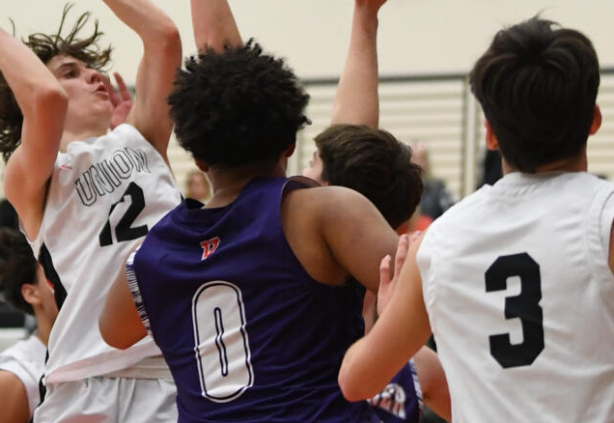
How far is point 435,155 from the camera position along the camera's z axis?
82.5ft

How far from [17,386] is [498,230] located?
14.0ft

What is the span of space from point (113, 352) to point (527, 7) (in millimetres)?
17251

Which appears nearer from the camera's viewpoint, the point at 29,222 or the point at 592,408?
the point at 592,408

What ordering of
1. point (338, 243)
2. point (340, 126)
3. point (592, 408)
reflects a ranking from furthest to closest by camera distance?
1. point (340, 126)
2. point (338, 243)
3. point (592, 408)

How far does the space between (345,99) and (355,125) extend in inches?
25.2

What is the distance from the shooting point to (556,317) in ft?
15.6

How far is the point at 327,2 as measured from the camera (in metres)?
25.3

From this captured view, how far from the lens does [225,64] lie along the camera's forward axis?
5.79 metres

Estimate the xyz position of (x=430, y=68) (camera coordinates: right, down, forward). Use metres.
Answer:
(1.16, -1.35, 24.94)

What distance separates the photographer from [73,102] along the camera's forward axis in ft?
25.6

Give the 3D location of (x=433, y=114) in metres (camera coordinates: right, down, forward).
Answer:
(1.21, -0.93, 25.21)

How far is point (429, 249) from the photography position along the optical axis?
5.02 m

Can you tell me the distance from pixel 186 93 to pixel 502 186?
0.99 meters

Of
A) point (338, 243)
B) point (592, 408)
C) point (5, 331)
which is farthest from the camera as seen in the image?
point (5, 331)

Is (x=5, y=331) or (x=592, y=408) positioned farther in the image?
(x=5, y=331)

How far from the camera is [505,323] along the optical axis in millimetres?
4847

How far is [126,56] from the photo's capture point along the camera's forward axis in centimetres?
2528

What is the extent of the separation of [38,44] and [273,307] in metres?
2.70

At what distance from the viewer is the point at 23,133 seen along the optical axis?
23.7 feet

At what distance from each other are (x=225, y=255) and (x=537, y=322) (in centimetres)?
102

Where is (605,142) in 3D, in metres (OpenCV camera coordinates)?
(2.73, -0.63, 24.17)
